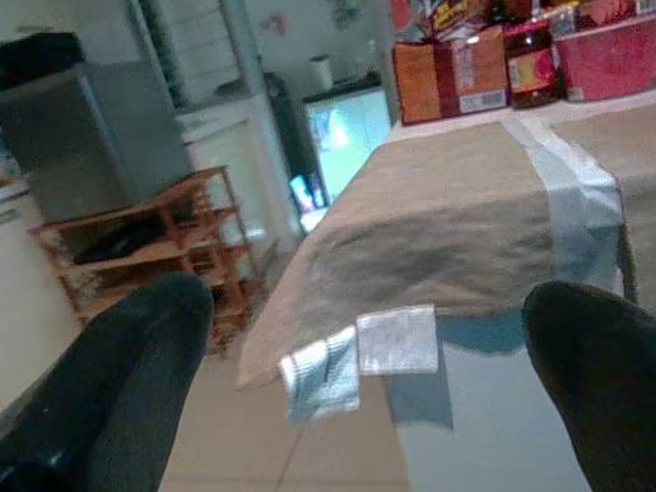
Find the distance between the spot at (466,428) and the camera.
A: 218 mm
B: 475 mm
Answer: B
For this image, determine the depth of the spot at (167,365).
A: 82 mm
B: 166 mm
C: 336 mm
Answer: A
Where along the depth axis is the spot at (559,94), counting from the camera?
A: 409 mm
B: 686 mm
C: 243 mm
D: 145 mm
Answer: B
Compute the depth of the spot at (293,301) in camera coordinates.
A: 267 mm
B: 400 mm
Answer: B
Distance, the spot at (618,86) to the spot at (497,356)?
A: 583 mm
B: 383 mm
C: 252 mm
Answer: B
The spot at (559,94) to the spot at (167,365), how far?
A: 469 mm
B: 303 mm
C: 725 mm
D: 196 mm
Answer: C
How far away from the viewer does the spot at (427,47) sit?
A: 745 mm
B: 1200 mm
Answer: A
